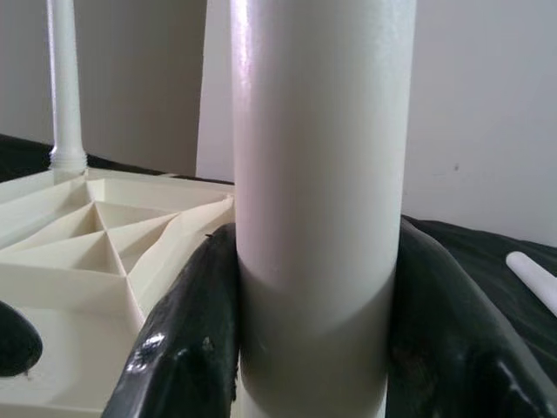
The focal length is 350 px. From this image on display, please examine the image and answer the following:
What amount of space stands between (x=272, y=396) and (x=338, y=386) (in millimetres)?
14

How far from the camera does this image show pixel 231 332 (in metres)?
0.062

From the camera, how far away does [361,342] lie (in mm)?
68

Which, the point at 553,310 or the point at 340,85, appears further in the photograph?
the point at 553,310

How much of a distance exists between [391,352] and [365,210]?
0.101ft

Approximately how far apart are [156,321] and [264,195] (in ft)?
0.095

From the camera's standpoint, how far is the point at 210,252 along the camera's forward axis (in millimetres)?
75

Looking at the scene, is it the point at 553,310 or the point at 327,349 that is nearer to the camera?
the point at 327,349

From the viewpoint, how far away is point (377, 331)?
7.0 cm

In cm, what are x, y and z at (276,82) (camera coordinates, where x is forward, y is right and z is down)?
(6.0, 0.0, -2.1)

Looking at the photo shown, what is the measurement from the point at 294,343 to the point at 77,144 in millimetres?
544

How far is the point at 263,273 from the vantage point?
0.067m

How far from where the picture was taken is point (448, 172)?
0.619 m

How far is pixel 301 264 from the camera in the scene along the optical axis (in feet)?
0.208

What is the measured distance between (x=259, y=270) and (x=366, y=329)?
23mm

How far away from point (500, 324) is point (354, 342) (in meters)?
0.025

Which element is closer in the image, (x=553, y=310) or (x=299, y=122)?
(x=299, y=122)

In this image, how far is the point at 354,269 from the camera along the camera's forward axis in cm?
6.4

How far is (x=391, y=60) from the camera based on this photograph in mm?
60

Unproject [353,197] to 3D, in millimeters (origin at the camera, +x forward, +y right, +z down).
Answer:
(62, 13, -1)

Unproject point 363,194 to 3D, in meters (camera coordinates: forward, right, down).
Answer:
(0.063, 0.015, -0.002)
